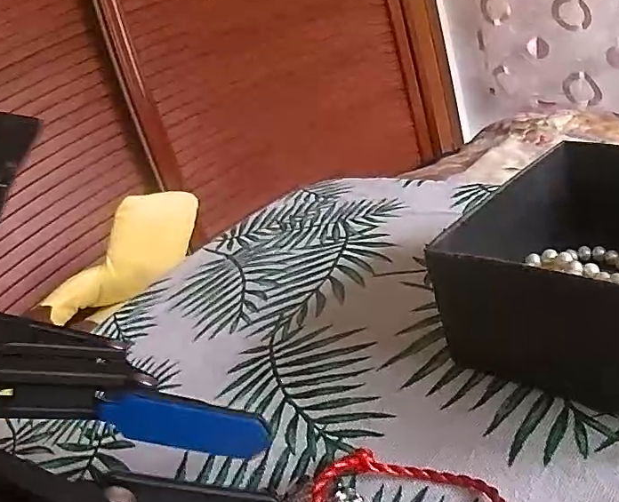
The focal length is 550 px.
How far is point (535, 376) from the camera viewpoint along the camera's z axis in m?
0.185

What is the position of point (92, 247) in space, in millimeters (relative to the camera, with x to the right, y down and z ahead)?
(-374, -25, 897)

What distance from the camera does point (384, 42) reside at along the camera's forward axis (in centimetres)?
126.7

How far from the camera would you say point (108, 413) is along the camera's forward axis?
0.569 feet

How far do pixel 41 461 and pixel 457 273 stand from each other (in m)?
0.246

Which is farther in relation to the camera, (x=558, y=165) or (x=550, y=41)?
(x=550, y=41)

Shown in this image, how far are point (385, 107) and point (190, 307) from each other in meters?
1.044

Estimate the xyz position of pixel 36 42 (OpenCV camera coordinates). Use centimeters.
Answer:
(-45.7, -36.9, 78.0)

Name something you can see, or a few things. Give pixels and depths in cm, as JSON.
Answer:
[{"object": "yellow cushion", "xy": [136, 247], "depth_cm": 65.1}]

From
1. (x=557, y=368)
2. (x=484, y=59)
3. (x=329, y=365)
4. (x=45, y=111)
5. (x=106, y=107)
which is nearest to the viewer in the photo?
(x=557, y=368)

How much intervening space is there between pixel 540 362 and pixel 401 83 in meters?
1.241

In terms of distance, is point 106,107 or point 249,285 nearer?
point 249,285

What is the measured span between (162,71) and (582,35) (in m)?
1.594

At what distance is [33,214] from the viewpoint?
82.0cm

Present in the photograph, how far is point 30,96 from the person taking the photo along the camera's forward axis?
2.592 ft

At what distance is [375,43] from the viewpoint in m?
1.247

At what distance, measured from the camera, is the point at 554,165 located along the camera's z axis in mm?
253

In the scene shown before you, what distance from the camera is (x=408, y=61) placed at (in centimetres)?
132.5
